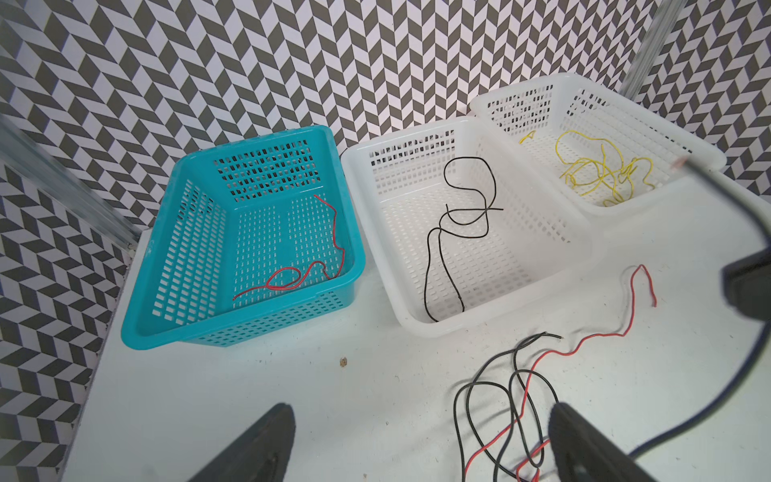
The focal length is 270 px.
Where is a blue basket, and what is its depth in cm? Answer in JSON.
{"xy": [245, 219], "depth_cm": 53.5}
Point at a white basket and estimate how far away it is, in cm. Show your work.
Location: (542, 246)
Edge pixels: (372, 251), (551, 184)
Apparent span = sqrt((551 - 372)^2 + (251 - 184)^2) = 191 px
Physical span ≈ 26.0 cm
Distance = focal length * physical span / apparent span = 270 * 26.0 / 191 = 36.8 cm
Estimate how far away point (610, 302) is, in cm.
39.7
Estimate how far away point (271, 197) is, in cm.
55.9
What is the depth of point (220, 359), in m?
0.381
